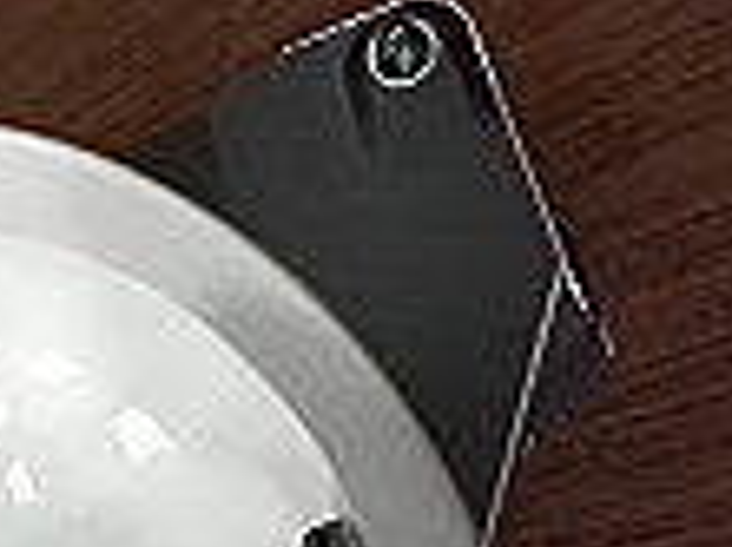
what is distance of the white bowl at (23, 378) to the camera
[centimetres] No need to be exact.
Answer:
approximately 15 cm
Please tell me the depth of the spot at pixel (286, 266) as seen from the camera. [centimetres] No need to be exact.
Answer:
approximately 46 cm
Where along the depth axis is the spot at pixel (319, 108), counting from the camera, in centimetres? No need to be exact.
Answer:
approximately 47 cm
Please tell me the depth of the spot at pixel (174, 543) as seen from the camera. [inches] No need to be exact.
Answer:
approximately 6 in
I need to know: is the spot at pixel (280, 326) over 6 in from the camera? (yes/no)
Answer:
no
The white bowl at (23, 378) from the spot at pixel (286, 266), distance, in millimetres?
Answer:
approximately 310 mm
